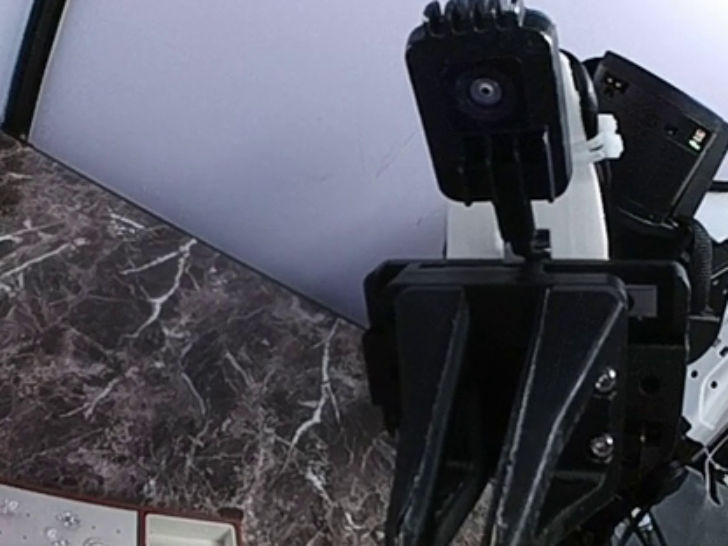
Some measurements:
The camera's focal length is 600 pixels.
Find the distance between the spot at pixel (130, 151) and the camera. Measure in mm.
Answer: 684 mm
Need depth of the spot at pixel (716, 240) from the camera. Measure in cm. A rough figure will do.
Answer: 28 cm
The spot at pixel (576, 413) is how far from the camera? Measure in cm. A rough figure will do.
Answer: 13 cm
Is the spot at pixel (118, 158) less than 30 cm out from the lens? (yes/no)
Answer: No
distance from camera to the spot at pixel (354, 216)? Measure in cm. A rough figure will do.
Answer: 66 cm
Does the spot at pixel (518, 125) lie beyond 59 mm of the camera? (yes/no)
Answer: Yes
